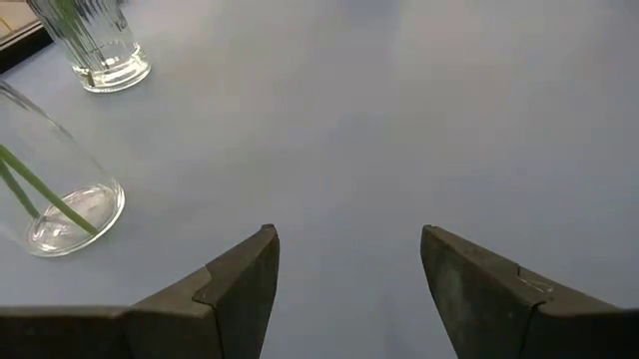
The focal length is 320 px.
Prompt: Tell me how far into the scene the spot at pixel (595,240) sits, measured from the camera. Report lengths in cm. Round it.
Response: 17 cm

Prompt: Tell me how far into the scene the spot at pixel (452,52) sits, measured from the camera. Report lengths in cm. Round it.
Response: 30 cm

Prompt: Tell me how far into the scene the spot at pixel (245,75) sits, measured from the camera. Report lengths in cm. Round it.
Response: 30 cm

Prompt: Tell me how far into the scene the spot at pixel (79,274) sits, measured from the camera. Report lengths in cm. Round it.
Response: 17 cm

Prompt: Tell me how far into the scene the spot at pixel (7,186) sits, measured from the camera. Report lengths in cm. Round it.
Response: 16 cm

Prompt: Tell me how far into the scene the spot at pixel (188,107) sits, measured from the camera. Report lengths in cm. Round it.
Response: 27 cm

